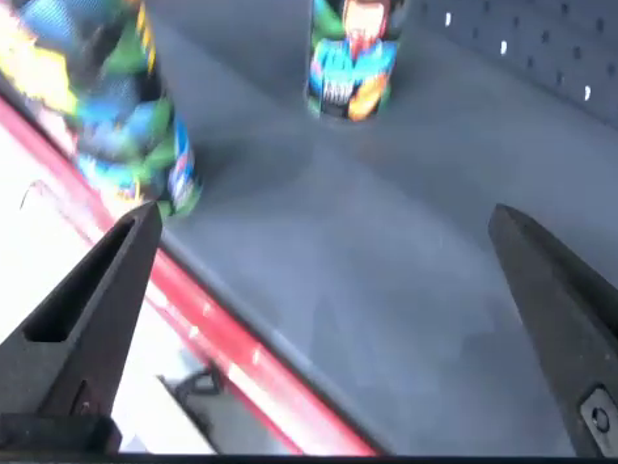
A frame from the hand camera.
### What's the camera depth reading for point column 546, row 136 (cm)? Leave out the unit.
33.1

### What distance is point column 449, row 66 from the camera at (cm)? Leave out the unit.
35.9

### Say the depth of point column 386, row 53. Use cm. Leave out the unit.
27.2

